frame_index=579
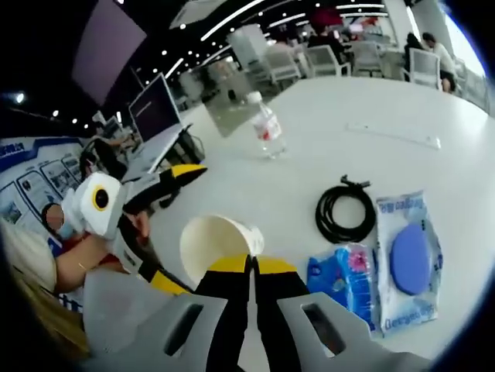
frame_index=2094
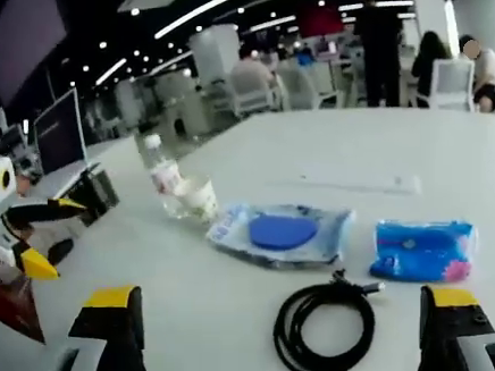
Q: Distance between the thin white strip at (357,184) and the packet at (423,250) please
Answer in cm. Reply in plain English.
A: Estimated: 20.9 cm.
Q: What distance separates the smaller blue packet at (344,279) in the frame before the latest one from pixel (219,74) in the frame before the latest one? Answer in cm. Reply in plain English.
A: Best guess: 563.9 cm.
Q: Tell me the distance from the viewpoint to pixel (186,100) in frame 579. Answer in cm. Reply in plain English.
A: Maybe 448.3 cm.
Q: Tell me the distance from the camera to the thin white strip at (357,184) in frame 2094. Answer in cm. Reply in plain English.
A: 41.8 cm or so.
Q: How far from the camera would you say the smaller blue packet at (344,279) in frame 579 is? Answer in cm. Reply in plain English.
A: Somewhere near 14.5 cm.
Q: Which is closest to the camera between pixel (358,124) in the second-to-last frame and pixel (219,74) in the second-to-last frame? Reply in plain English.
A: Pixel (358,124) in the second-to-last frame is the nearer one.
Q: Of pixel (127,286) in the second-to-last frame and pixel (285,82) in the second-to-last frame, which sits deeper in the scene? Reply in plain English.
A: pixel (285,82) in the second-to-last frame
